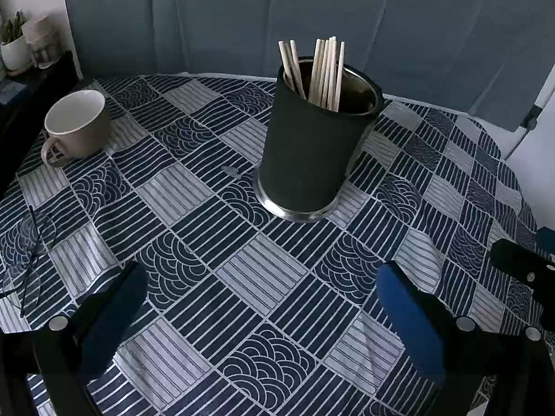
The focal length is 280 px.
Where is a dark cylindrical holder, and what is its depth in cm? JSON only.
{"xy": [315, 147], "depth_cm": 26.1}
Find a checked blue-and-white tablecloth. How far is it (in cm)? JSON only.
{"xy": [262, 276], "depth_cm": 30.1}
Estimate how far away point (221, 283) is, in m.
0.290
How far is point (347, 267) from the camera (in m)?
0.317
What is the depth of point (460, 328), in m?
0.061
